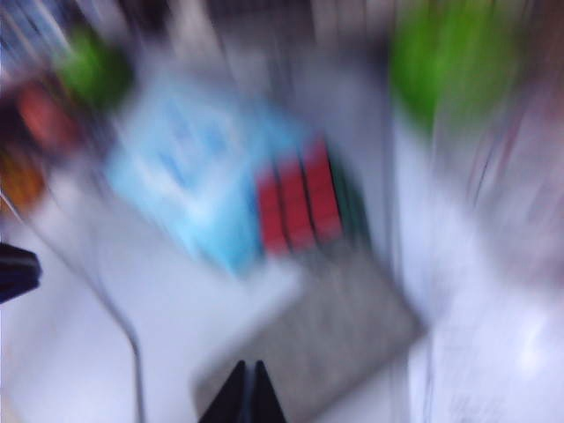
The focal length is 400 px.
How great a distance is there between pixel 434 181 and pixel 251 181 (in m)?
0.126

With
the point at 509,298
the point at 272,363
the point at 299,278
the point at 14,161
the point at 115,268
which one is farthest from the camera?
the point at 14,161

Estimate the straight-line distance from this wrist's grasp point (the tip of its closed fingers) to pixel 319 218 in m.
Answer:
0.141

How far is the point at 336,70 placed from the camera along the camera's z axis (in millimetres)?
331

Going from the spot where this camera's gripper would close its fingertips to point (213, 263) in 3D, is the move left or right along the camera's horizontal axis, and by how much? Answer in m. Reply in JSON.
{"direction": "left", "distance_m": 0.053}

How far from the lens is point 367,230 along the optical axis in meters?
0.268

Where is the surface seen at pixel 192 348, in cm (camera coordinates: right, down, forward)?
(-7.5, 11.0, 32.0)

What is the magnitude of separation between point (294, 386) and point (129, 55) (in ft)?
1.495

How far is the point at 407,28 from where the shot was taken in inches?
8.67

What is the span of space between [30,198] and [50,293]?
0.541ft

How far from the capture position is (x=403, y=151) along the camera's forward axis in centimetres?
27.4

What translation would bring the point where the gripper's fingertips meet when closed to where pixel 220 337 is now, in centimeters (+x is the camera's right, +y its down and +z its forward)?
(-4.2, 6.1, 21.3)

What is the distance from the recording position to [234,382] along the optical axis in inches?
3.29

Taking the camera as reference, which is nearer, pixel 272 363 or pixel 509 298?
pixel 509 298

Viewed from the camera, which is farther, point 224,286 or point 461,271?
point 224,286

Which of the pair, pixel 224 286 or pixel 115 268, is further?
pixel 115 268

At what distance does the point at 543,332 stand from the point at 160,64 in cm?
45.4

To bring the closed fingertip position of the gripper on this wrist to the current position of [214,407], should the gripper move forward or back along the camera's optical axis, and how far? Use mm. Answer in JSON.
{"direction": "back", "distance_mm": 18}

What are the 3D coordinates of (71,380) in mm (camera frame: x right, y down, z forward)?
(-204, 161, 382)

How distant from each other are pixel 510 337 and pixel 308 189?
13.2 centimetres

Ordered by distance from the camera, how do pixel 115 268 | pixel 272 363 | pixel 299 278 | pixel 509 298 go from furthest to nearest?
pixel 115 268, pixel 299 278, pixel 272 363, pixel 509 298

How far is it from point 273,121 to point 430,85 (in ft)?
0.393

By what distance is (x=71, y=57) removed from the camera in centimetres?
46.8

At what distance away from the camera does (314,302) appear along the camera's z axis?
0.240m

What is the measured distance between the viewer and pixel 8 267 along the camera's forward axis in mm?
118

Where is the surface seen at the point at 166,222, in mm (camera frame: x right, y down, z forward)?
(-100, 10, 331)

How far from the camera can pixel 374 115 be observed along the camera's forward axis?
298mm
